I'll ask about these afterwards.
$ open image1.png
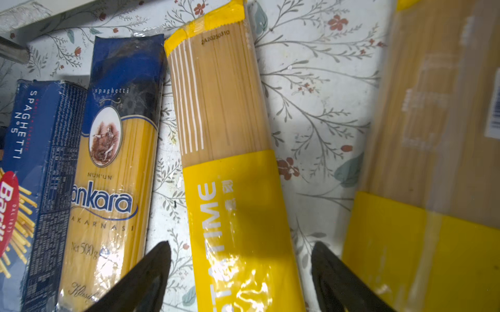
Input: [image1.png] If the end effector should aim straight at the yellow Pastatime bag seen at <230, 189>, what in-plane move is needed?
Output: Needs 0.7 cm to the left and 0.3 cm up to point at the yellow Pastatime bag seen at <230, 189>.
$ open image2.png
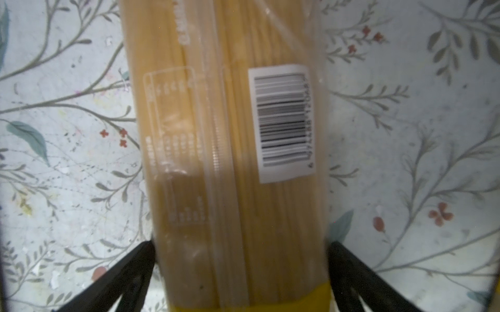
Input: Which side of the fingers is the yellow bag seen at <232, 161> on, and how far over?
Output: 0.2 cm to the left to line up with the yellow bag seen at <232, 161>.
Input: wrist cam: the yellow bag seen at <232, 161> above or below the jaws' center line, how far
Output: You need 5.6 cm up.
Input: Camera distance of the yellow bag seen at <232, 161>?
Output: Close to 6.2 cm.
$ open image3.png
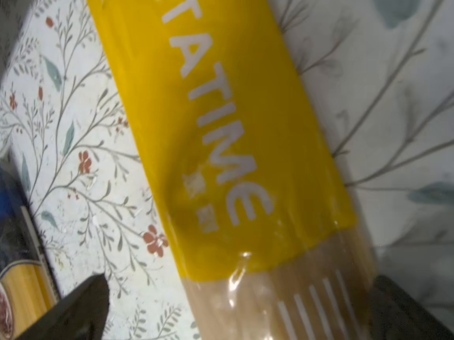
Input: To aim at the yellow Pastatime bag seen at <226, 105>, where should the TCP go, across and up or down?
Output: Jog 0.3 cm to the left and 5.5 cm up.
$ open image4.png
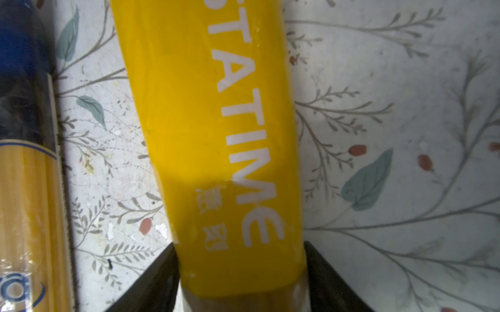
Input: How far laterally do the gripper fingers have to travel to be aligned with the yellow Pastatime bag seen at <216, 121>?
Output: Approximately 0.9 cm to the left.
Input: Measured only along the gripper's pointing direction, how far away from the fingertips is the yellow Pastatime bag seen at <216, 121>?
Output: That'd be 0.7 cm.
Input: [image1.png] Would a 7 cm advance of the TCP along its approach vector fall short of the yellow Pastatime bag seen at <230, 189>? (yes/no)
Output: no
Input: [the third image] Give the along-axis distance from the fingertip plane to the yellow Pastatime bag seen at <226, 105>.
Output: About 3.0 cm.
